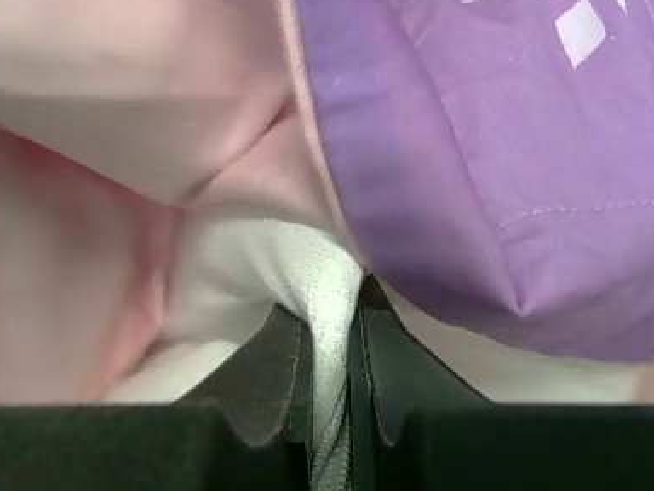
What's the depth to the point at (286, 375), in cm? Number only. 8.9
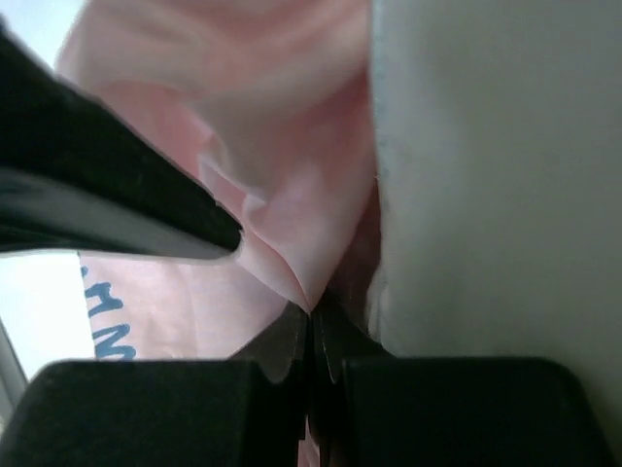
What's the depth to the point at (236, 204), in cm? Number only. 12.4
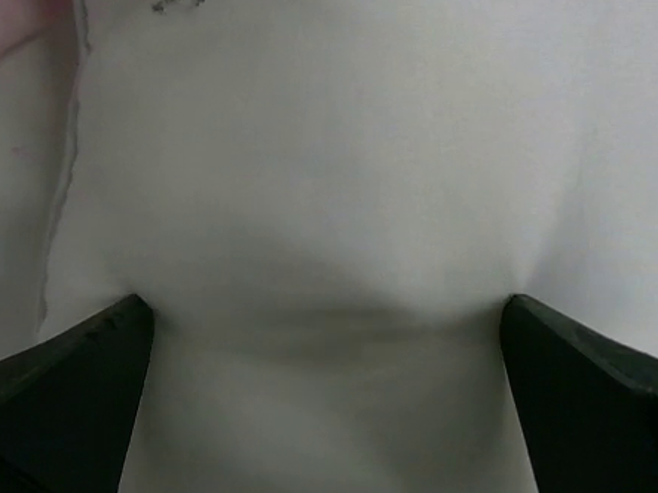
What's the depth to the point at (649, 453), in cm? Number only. 8.1
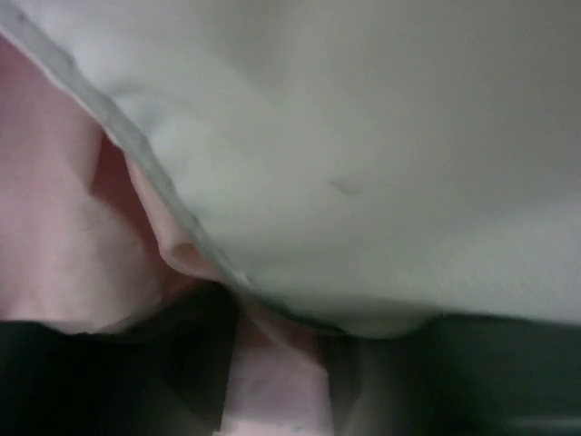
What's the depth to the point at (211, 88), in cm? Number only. 8.1
